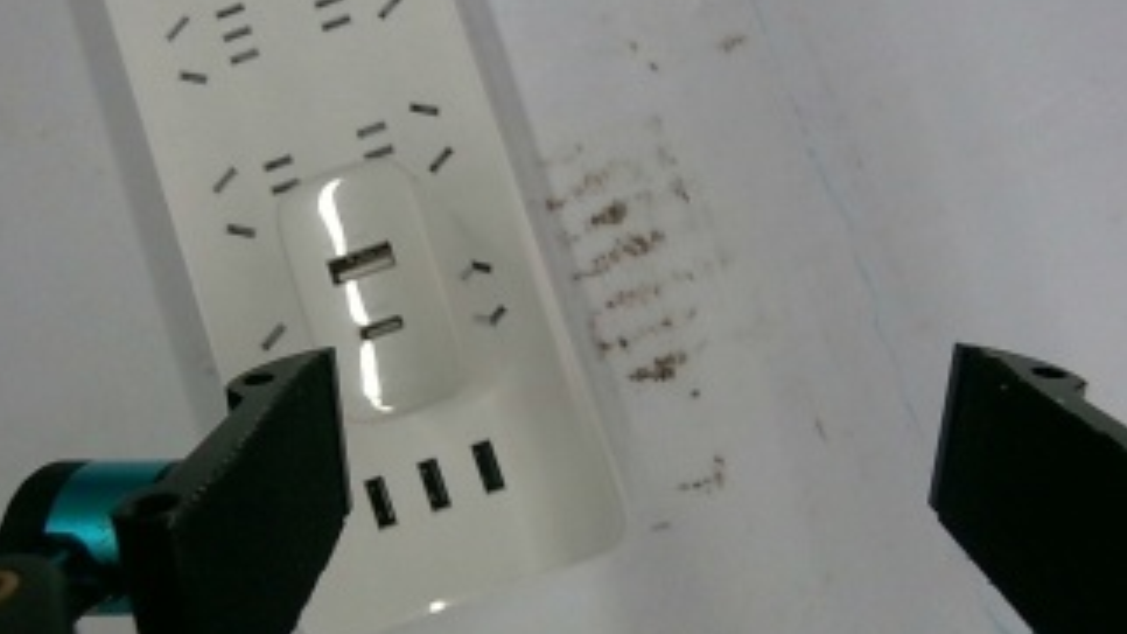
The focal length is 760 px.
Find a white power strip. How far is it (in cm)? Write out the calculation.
Position in the image: (316, 106)
Endpoints: (199, 289), (517, 181)
Size in the image = √((517 − 199)² + (289 − 181)²) = 336 px
Actual size ≈ 8.4 cm
Depth = focal length × actual size ÷ size in the image = 760 × 8.4 ÷ 336 = 19.0 cm
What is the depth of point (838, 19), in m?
0.214
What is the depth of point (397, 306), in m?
0.177
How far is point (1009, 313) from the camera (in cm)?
20.6
